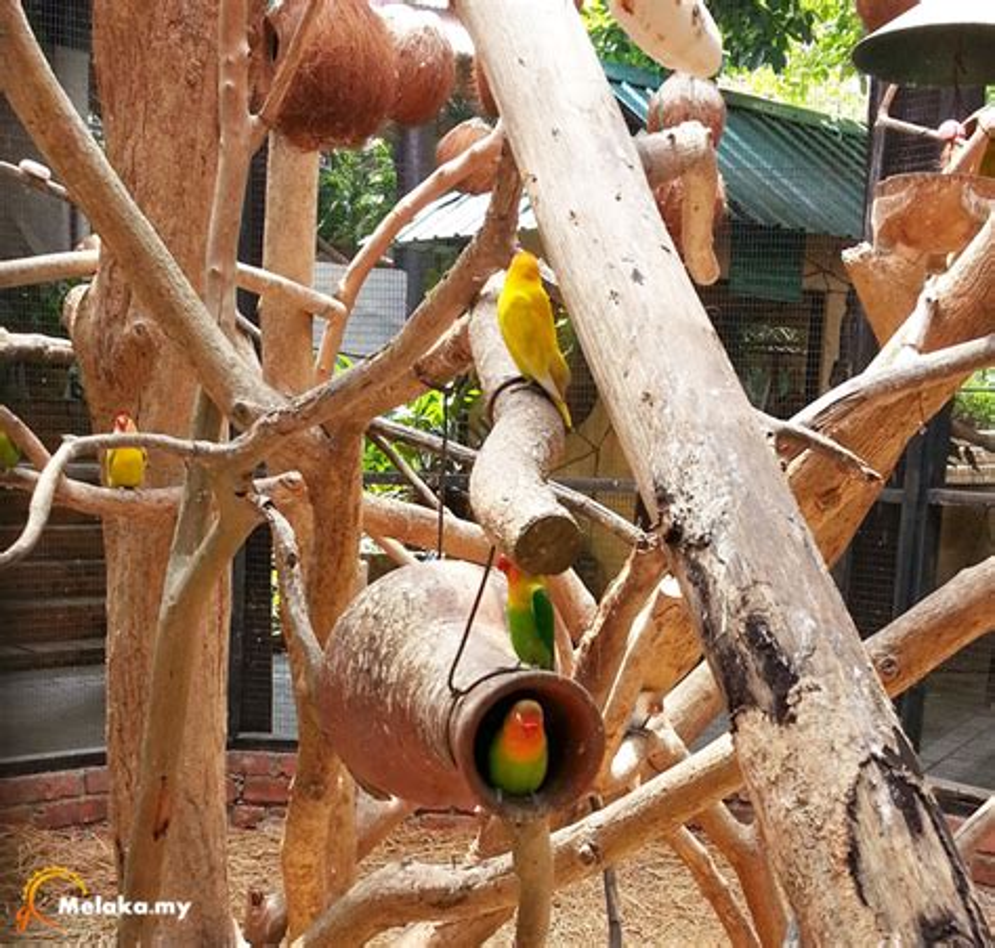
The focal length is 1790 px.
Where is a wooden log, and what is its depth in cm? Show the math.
Position in the image: (517, 456)
Edge pixels: (485, 286), (542, 573)
Span in the image = √((542 − 485)² + (573 − 286)²) = 293 px
Physical span ≈ 21.0 cm
Depth = focal length × physical span ÷ span in the image = 1790 × 21.0 ÷ 293 = 128.3 cm
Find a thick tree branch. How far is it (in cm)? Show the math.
Position in the image: (175, 697)
Edge pixels: (124, 940), (221, 483)
Span in the image = √((221 − 124)² + (940 − 483)²) = 467 px
Physical span ≈ 53.3 cm
Depth = focal length × physical span ÷ span in the image = 1790 × 53.3 ÷ 467 = 204.3 cm
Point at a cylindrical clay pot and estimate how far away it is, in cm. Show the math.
Position in the image: (422, 705)
Edge pixels: (339, 621), (584, 789)
Span in the image = √((584 − 339)² + (789 − 621)²) = 297 px
Physical span ≈ 25.1 cm
Depth = focal length × physical span ÷ span in the image = 1790 × 25.1 ÷ 297 = 151.3 cm
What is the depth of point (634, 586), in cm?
210.6
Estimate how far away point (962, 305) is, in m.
2.346
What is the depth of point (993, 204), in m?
2.318
